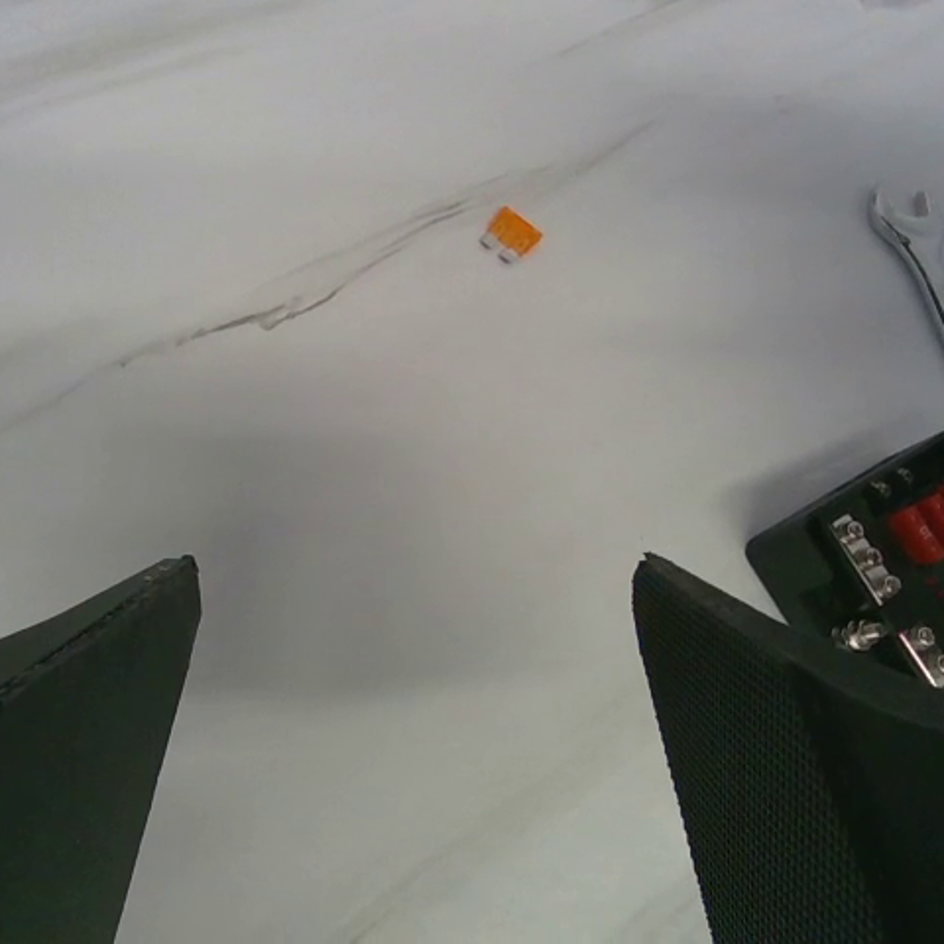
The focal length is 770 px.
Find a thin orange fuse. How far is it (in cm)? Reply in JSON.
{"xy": [508, 236], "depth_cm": 29.3}
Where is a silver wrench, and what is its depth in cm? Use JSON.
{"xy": [915, 235], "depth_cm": 33.5}
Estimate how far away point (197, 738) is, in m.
0.218
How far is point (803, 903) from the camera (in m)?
0.085
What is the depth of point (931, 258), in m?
0.332
